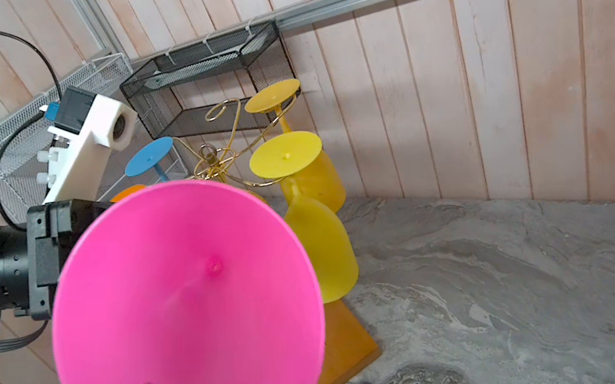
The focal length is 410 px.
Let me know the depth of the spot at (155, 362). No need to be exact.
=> 14cm.
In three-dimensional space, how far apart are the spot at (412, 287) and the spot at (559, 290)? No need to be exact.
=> 18cm.
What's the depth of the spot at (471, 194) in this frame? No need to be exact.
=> 78cm.
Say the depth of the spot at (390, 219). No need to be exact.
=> 79cm.
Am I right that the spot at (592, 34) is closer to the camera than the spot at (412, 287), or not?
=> Yes.
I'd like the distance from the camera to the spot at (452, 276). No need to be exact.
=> 65cm.
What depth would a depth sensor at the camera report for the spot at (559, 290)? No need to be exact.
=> 58cm.
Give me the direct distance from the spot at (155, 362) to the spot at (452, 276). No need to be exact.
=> 58cm.
